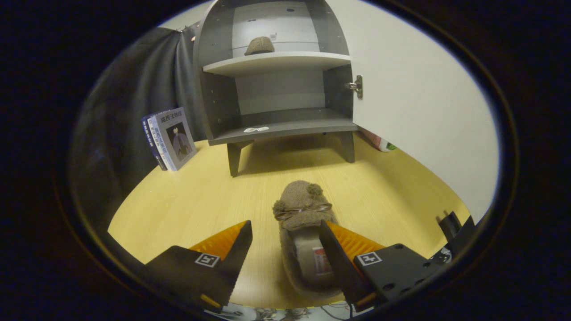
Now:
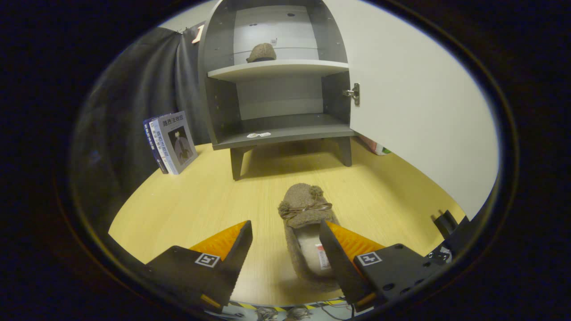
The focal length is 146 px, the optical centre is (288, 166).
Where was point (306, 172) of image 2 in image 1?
[307, 169]
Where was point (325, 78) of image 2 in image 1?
[327, 72]
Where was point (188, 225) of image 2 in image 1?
[185, 223]
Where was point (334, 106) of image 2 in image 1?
[336, 100]
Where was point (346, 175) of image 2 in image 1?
[348, 172]
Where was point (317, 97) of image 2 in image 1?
[318, 91]
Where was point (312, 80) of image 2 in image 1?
[313, 74]
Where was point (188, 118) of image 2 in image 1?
[187, 114]
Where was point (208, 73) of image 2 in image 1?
[204, 67]
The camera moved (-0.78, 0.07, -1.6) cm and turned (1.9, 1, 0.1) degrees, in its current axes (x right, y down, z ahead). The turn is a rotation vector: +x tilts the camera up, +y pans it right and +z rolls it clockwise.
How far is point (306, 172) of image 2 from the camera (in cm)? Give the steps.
Match in image 1: (307, 169)
Lens distortion: small
Corrected for the turn = (307, 169) rotated by (-1.9, -1, -0.1) degrees = (304, 174)
Parallax in x = 304 − 306 = -2 px, too small to triangulate
Estimated depth ≈ 40.7 cm
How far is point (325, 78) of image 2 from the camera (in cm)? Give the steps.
Match in image 1: (327, 72)
Lens distortion: too large to triangulate
Estimated depth ≈ 42.7 cm
